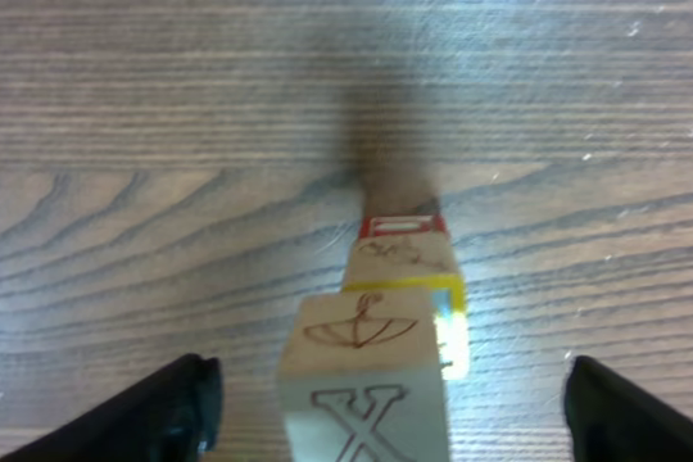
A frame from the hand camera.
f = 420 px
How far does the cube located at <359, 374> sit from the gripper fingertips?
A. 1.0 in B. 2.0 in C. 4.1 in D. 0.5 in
A.
